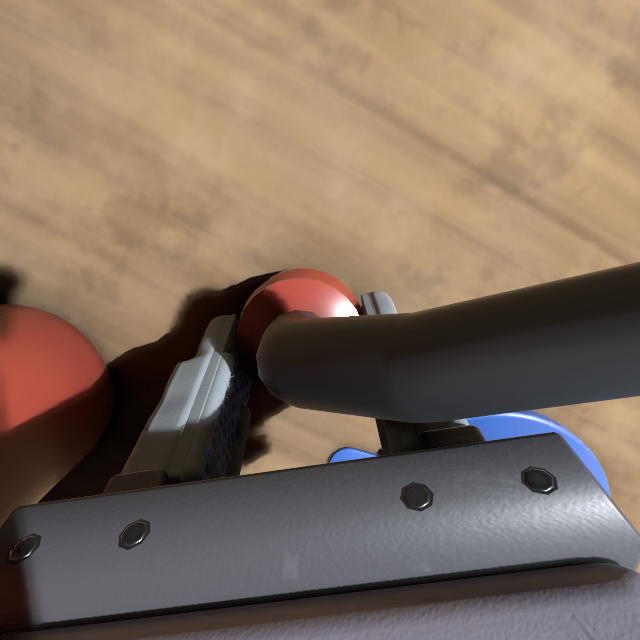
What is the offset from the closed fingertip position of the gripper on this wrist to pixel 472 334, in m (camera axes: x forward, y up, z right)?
(-0.095, 0.004, 0.029)

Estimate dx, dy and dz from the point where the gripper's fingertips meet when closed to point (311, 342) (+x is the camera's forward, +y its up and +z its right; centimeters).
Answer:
(-6.5, 0.1, 0.4)

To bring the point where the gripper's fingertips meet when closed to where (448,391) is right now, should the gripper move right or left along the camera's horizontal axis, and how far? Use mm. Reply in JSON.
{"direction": "right", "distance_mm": 26}

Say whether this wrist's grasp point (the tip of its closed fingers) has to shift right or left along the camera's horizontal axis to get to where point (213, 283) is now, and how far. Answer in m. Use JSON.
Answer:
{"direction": "left", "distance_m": 0.038}

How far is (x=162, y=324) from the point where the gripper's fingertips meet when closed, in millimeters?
61

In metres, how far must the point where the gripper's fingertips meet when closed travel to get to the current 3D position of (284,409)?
0.041

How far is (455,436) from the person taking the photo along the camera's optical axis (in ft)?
0.252

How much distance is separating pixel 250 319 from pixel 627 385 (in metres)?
0.106

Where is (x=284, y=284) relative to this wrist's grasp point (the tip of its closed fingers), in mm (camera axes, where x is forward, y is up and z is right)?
(-22, 18, -6)

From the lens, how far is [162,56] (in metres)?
0.140

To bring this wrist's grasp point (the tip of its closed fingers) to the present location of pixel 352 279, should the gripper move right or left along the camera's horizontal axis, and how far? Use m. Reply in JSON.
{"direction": "right", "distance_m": 0.019}

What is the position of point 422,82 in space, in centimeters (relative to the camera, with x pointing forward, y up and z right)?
(14.1, 8.6, 3.7)

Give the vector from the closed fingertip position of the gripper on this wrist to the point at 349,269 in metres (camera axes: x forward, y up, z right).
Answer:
(0.005, 0.026, 0.018)

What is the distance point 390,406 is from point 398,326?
15mm

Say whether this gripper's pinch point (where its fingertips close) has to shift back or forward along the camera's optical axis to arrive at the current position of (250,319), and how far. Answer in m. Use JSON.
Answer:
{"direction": "back", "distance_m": 0.021}

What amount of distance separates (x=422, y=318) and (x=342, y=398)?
0.025 m

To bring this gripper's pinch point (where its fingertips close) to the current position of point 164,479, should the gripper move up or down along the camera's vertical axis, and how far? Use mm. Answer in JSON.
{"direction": "down", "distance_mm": 27}

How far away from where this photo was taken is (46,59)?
0.140m

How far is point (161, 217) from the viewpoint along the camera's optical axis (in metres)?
0.154

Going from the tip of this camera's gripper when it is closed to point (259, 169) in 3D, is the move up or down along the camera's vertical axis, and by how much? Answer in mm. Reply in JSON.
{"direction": "up", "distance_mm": 63}
